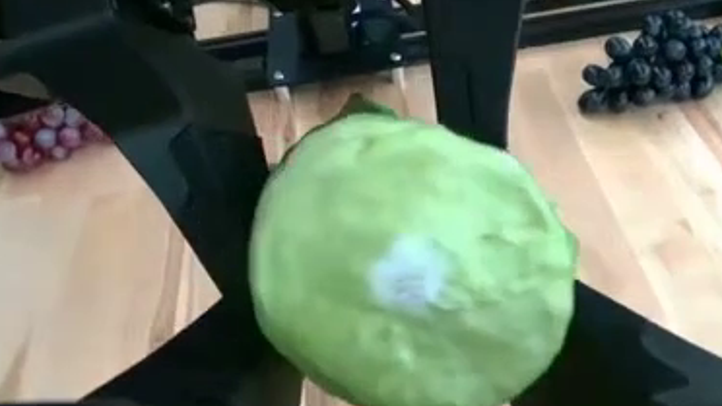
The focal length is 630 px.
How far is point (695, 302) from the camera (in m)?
0.386
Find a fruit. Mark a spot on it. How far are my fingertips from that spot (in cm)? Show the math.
Where the fingertips would meet: pixel (405, 271), depth ~ 10.9 cm
Fruit: pixel (433, 276), depth ~ 7.0 cm
Forward = object depth - fingertip depth = 7.0 - 10.9 = -3.9 cm
Right of the fingertips ~ -0.1 cm
Down from the fingertips ~ -0.6 cm
Distance = sqrt(forward**2 + right**2 + down**2) = sqrt((-3.9)**2 + (-0.1)**2 + (-0.6)**2) = 3.9 cm
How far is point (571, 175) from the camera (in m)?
0.473
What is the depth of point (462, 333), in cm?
7.0
